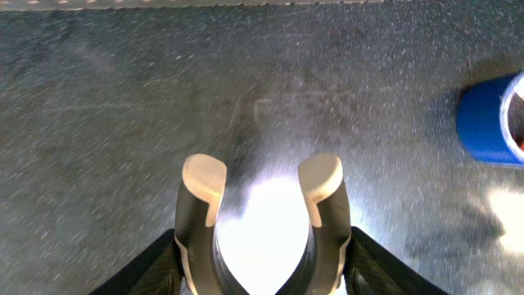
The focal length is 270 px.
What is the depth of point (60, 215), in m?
0.260
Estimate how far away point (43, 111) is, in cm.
25.8
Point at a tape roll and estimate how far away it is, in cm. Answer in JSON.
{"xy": [491, 115], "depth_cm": 24.2}
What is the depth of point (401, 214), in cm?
27.8
